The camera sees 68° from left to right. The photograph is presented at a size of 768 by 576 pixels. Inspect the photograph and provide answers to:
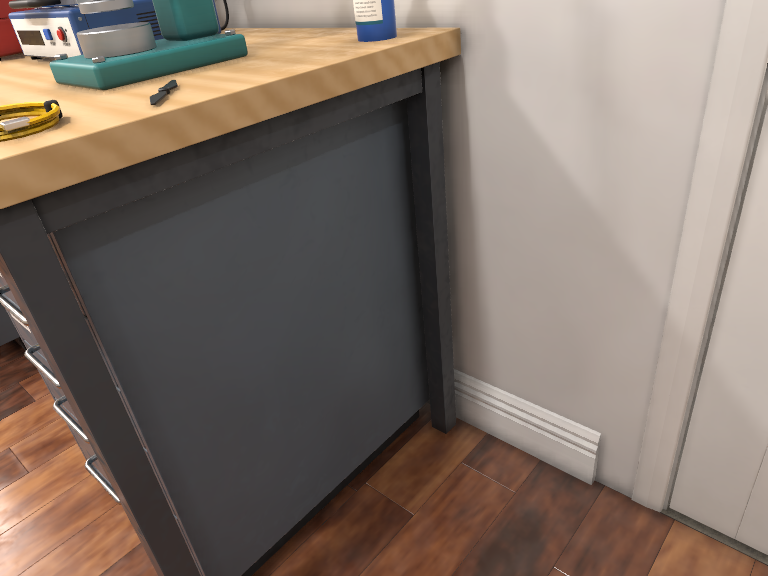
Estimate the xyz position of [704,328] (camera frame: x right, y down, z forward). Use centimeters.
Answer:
(46.0, 5.8, 81.1)

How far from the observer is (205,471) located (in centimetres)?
81.3

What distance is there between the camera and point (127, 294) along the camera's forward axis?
2.128 ft

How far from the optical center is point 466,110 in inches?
35.58

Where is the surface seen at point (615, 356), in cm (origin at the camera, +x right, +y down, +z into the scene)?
(37.9, 11.2, 92.6)

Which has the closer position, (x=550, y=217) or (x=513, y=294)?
(x=550, y=217)

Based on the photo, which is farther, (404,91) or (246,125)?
(404,91)

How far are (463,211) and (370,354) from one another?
30.8 centimetres

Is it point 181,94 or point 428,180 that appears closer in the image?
point 181,94

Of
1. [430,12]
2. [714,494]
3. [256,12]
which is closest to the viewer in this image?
[430,12]

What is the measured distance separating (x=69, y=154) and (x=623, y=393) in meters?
0.867

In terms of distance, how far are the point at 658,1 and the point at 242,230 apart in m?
0.577

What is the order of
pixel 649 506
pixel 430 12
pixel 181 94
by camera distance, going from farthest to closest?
pixel 649 506, pixel 430 12, pixel 181 94

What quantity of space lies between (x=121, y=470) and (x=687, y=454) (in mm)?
854

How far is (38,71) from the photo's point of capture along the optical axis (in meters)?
0.896

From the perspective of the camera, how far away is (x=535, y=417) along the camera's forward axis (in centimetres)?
110.5

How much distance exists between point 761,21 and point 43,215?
0.751m

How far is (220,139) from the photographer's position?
24.47 inches

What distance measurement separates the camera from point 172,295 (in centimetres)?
69.3

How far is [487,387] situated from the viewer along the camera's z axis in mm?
1163

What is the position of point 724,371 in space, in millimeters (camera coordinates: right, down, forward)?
(498, 122, 826)

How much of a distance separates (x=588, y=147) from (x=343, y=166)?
0.354 metres

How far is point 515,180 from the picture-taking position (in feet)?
2.959
